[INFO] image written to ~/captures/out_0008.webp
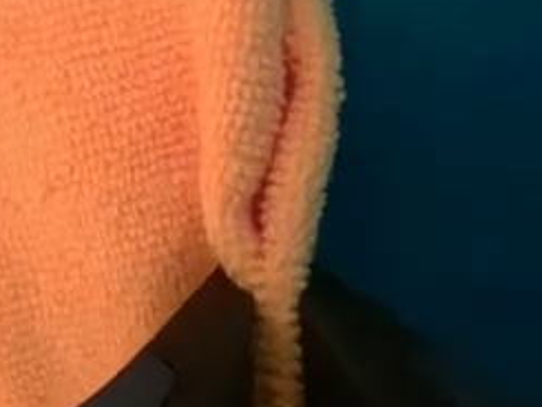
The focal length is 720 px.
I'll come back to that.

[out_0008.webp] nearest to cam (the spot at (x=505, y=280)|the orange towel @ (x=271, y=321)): orange towel @ (x=271, y=321)
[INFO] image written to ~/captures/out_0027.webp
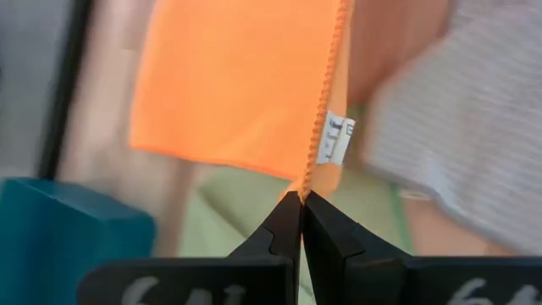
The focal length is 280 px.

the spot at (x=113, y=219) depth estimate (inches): 10.0
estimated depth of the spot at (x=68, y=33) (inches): 14.2
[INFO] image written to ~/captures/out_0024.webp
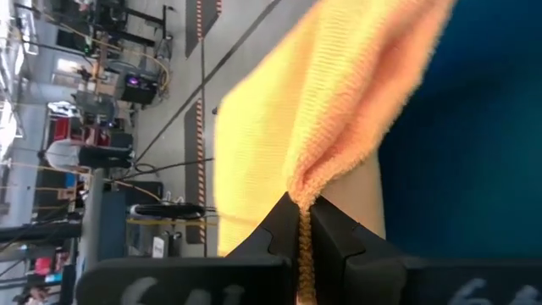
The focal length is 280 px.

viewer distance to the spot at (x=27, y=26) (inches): 154.1
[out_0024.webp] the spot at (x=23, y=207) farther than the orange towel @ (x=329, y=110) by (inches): 158.8
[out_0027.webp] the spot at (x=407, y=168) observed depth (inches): 8.0
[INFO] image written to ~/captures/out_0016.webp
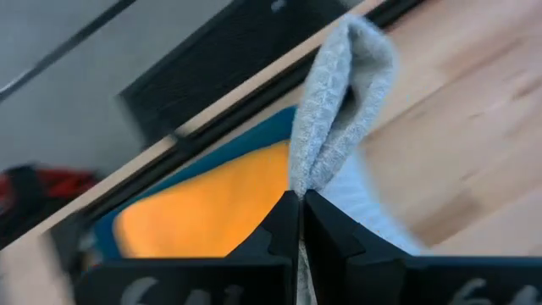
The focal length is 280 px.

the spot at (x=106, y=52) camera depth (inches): 58.9
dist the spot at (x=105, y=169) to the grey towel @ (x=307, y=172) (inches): 59.5
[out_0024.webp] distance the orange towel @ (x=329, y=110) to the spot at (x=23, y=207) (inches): 221.3
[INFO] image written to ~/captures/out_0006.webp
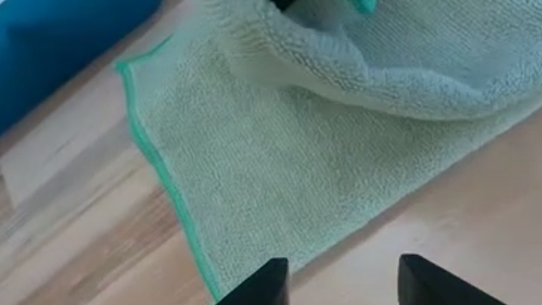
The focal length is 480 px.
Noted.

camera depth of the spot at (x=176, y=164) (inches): 10.5
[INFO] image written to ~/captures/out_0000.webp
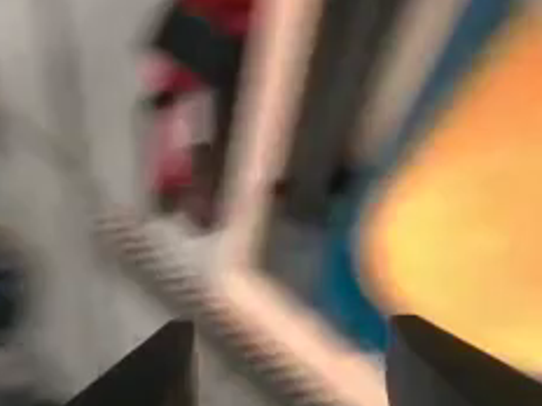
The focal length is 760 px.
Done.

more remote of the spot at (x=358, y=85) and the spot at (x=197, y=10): spot at (x=197, y=10)
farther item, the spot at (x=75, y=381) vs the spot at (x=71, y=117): spot at (x=75, y=381)
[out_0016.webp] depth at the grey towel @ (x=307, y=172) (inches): 4.3
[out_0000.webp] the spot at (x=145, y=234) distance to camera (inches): 109.3
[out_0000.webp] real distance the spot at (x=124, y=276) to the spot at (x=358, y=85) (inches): 120.9
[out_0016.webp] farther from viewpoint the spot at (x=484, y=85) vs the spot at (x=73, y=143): spot at (x=73, y=143)
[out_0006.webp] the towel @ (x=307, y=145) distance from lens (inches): 9.5
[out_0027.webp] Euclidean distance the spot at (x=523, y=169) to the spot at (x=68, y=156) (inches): 19.0
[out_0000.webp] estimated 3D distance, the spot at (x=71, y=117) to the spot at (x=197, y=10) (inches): 61.1
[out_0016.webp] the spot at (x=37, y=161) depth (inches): 57.6
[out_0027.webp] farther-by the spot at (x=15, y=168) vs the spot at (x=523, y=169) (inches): 8.2
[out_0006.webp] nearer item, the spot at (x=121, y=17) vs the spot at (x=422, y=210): spot at (x=422, y=210)
